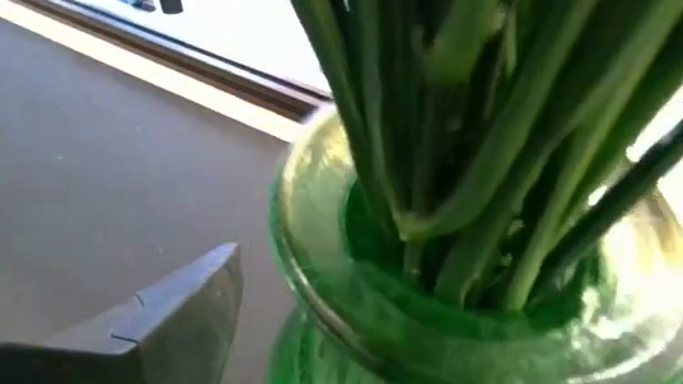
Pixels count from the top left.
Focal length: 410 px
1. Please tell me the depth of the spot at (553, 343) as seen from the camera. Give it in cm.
6.7
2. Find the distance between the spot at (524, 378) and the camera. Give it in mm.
63
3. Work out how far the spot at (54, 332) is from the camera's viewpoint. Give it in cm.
17.3
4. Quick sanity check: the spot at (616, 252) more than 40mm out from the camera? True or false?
true
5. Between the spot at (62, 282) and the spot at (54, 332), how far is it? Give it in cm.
2.4
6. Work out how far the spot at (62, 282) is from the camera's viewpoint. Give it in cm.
18.8
